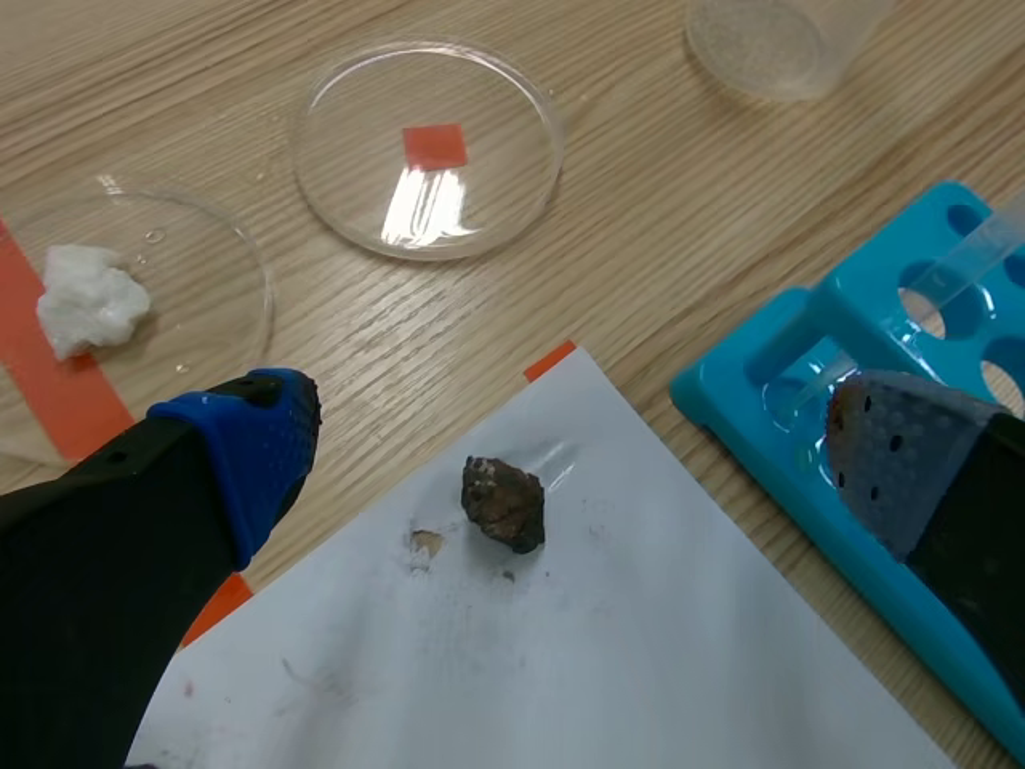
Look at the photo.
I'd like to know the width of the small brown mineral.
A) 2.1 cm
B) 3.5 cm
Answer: A
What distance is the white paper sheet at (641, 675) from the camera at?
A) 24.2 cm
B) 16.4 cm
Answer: B
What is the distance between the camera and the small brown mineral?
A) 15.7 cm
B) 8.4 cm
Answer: A
